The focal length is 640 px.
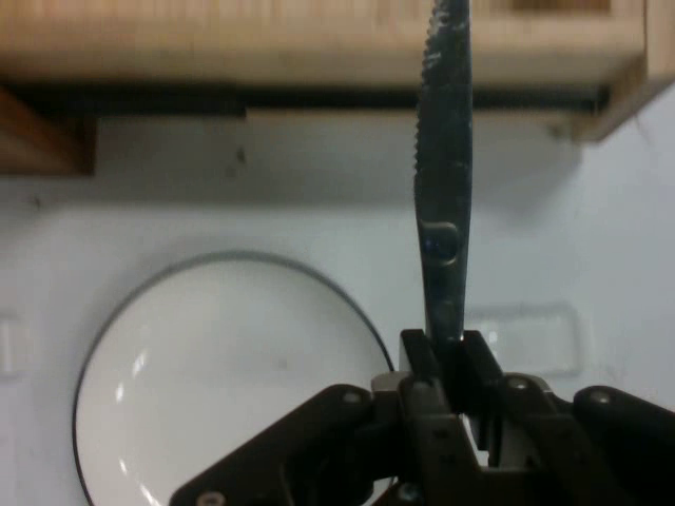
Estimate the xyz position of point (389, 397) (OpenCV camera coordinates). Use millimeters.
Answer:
(11, 32, 142)

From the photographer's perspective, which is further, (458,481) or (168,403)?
(168,403)

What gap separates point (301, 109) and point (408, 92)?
0.172 feet

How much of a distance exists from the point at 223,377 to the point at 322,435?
25.2 cm

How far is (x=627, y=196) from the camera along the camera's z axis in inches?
14.45

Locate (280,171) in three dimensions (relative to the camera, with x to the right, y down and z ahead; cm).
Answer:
(-3.4, -4.8, 37.8)

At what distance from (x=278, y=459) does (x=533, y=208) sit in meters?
0.29

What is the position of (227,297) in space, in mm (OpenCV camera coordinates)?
(-64, 26, 367)

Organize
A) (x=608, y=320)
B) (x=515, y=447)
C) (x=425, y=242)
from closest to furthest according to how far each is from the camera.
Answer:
1. (x=515, y=447)
2. (x=425, y=242)
3. (x=608, y=320)

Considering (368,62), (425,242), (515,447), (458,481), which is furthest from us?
(368,62)

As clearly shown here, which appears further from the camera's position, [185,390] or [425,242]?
[185,390]

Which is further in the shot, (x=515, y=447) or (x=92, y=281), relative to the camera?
(x=92, y=281)

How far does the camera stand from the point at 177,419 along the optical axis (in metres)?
0.36

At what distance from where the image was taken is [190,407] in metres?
0.36

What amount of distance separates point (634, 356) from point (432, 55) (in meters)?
0.27

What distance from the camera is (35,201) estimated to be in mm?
383

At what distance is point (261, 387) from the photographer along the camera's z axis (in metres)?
0.36

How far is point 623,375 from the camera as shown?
0.35 m

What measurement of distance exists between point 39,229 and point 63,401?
0.334 feet

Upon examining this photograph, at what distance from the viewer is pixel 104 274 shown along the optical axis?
375mm

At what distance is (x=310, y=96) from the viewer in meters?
0.31

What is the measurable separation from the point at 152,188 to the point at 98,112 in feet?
0.24

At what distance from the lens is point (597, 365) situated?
0.36 m
